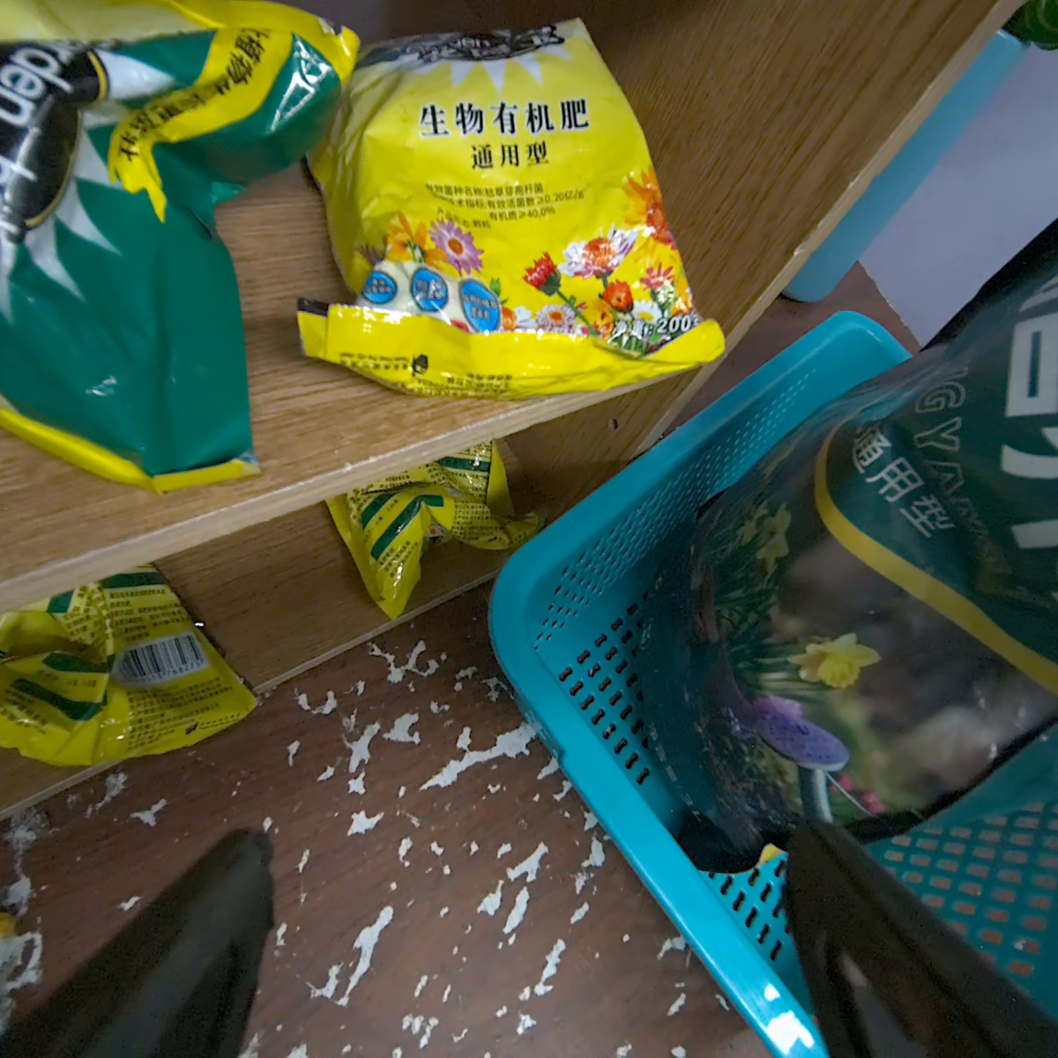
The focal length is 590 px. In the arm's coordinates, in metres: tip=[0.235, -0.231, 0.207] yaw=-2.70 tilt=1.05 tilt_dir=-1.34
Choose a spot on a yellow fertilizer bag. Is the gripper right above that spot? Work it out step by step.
Yellow fertilizer bag: at (104, 677)
Spot straight below the gripper: (363, 888)
Offset right in the picture ≈ -0.098 m
Offset up in the picture ≈ 0.053 m
Picture right, in the arm's axes = (cos(yaw), sin(yaw)) = (cos(-2.70), sin(-2.70)) = (-0.904, -0.427)
Picture up, in the arm's axes = (-sin(yaw), cos(yaw)) = (0.427, -0.904)
Move = offset right · picture right + offset up · picture up = -0.098 · (-0.904, -0.427) + 0.053 · (0.427, -0.904) = (0.111, -0.006) m
New position = tip + move = (0.235, -0.231) + (0.111, -0.006) = (0.346, -0.237) m
Length of the move = √(0.111² + (-0.006)²) = 0.111 m
Lined up (within 0.02 m)? 0.111 ≥ 0.02, so no
